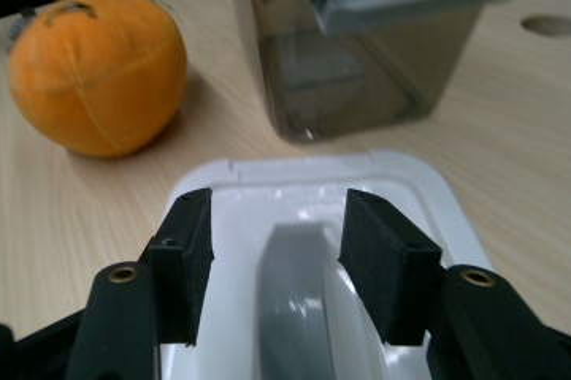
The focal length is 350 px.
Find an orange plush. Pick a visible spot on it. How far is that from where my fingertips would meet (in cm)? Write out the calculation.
Where the fingertips would meet: at (271, 210), depth ≈ 11.2 cm
Orange plush: at (97, 56), depth ≈ 20.2 cm
Ahead = object depth − fingertip depth = 20.2 − 11.2 = 9.0 cm
Right of the fingertips ≈ -9.5 cm
Down from the fingertips ≈ -8.5 cm
Distance = √(ahead² + right² + down²) = √(9.0² + (-9.5)² + (-8.5)²) = 15.6 cm
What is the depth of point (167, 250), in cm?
7.0
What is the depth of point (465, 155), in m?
0.226
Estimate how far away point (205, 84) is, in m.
0.330
